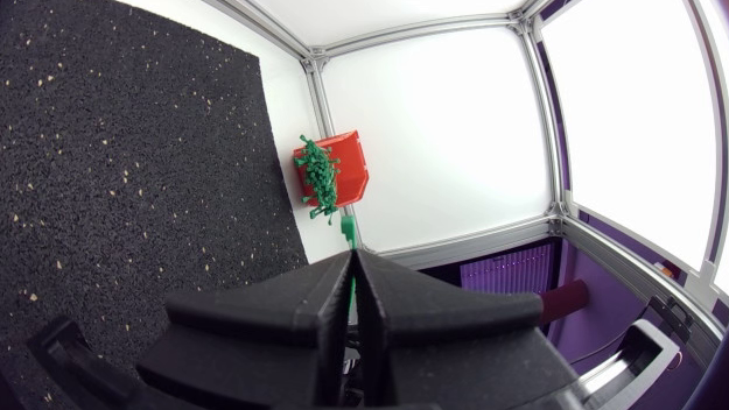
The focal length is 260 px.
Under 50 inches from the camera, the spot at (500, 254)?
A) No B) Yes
A)
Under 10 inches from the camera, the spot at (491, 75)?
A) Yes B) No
B)
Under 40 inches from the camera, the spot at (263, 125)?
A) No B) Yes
B)
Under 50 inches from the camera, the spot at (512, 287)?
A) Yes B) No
B)
